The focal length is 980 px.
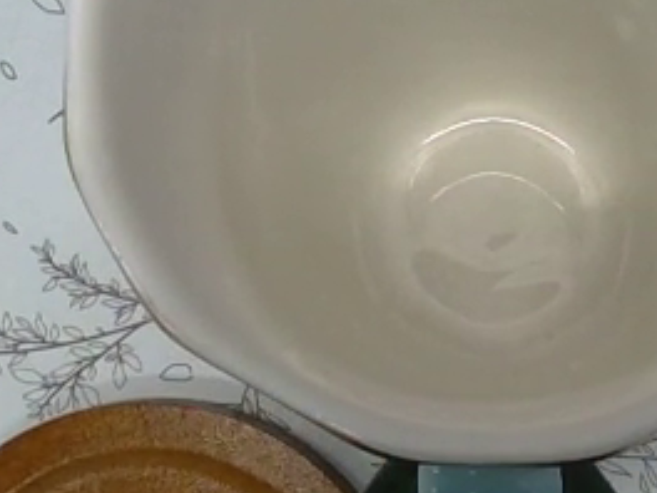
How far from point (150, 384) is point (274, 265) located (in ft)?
0.362

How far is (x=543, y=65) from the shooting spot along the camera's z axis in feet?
0.428

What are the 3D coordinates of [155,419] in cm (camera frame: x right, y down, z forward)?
(-3.5, 3.6, 20.9)

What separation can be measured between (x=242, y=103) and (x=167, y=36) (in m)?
0.014

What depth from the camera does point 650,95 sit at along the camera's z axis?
122 millimetres

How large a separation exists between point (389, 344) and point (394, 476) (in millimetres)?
18

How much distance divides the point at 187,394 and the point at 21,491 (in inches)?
1.51

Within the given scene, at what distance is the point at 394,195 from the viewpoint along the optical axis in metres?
0.137

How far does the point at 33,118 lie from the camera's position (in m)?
0.228

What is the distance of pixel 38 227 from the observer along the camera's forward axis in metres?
0.226

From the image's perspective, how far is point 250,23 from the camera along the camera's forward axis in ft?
0.377

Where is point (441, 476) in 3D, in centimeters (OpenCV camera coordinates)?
(1.2, 2.5, 10.5)

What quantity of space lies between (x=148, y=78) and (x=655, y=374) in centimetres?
5.9

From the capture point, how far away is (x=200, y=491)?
207 millimetres

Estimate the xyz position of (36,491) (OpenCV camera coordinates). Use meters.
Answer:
(-0.060, 0.051, 0.211)

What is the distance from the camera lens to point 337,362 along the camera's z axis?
111 millimetres

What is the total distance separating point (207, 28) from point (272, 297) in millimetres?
30

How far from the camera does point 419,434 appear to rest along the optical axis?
93 millimetres
